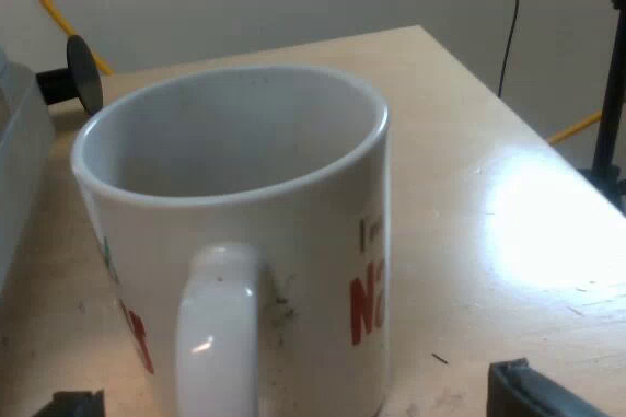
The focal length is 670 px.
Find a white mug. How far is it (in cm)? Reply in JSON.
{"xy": [213, 251], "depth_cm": 15.0}
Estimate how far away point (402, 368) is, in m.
0.231
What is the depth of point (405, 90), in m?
0.424
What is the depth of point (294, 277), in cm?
15.8
